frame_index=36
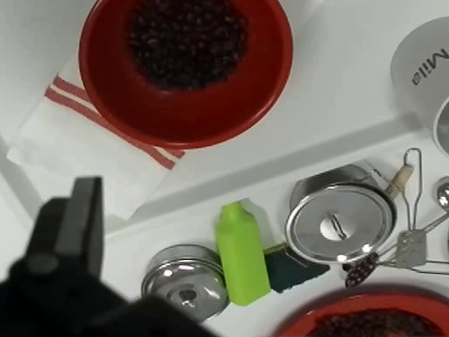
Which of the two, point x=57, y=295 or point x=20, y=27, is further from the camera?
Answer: Point x=20, y=27
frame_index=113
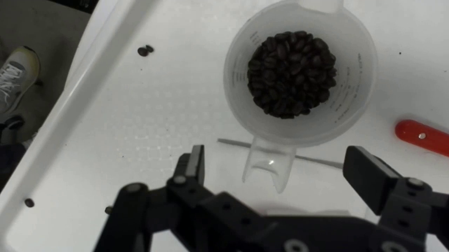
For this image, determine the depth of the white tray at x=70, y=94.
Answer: 25.0 cm
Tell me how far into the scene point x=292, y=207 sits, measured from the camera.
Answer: 24.1 cm
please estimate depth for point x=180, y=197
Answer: 10.6 cm
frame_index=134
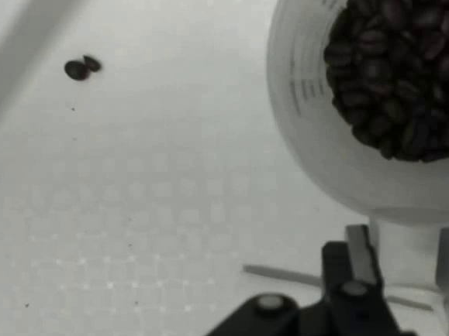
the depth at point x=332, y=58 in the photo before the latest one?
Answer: 18.7 cm
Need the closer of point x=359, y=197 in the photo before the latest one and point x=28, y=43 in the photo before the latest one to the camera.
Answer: Point x=359, y=197 in the photo before the latest one
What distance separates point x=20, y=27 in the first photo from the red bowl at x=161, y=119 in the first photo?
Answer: 14.3 cm
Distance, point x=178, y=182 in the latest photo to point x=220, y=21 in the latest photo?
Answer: 6.9 cm
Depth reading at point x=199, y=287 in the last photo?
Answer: 24.9 cm
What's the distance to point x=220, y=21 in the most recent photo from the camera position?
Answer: 23.7 cm
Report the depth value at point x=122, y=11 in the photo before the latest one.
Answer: 22.5 cm
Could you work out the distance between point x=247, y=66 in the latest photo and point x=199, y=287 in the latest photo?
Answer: 9.7 cm
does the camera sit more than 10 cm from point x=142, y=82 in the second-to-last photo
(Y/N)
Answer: Y
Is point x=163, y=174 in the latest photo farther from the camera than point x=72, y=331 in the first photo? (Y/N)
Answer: Y
